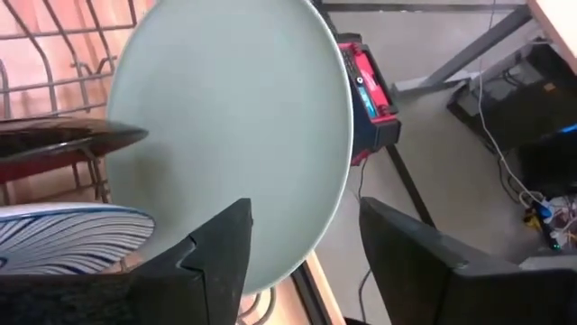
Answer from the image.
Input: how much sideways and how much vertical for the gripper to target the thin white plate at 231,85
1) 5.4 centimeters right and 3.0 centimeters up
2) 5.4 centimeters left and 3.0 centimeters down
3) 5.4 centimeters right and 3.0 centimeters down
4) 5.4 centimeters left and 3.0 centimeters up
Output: 4) 5.4 centimeters left and 3.0 centimeters up
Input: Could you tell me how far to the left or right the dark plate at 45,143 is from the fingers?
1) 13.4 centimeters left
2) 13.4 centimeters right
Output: 1) 13.4 centimeters left
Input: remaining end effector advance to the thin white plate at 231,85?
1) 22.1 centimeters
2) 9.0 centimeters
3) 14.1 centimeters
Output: 3) 14.1 centimeters
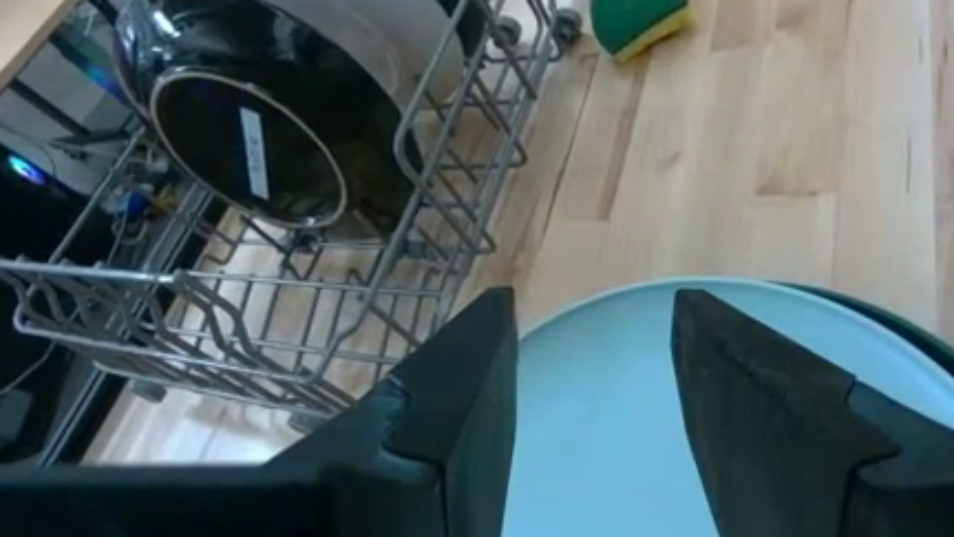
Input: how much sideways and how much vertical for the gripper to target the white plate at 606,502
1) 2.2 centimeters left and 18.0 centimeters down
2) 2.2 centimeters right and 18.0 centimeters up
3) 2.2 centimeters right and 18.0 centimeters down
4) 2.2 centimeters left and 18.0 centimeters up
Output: 3) 2.2 centimeters right and 18.0 centimeters down
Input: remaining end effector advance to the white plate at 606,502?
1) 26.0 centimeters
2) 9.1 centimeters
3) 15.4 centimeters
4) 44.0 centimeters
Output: 3) 15.4 centimeters
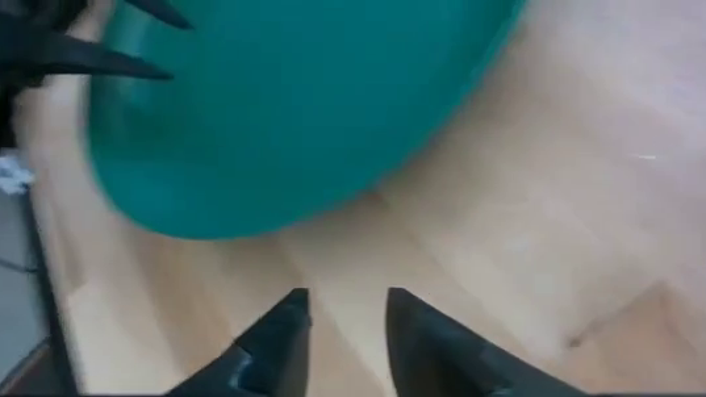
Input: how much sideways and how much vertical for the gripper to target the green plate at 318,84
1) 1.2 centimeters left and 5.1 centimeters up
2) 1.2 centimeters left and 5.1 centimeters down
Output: 1) 1.2 centimeters left and 5.1 centimeters up
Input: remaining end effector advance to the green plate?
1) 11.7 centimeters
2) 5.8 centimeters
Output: 1) 11.7 centimeters
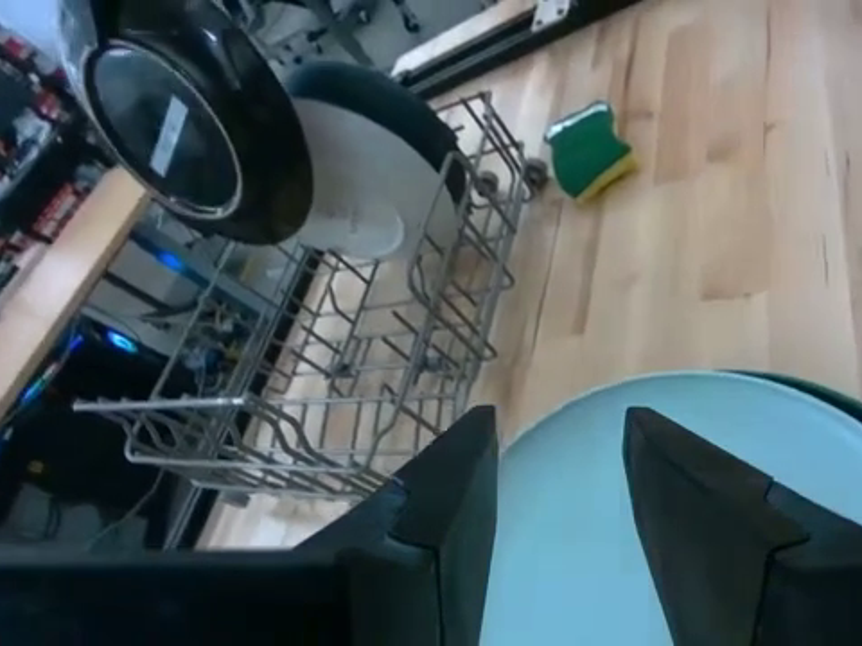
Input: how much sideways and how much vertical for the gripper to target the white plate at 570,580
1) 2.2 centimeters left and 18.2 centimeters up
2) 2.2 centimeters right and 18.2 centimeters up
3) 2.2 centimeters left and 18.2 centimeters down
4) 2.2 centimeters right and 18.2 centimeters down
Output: 4) 2.2 centimeters right and 18.2 centimeters down
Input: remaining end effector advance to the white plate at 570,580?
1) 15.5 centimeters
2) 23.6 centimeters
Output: 1) 15.5 centimeters
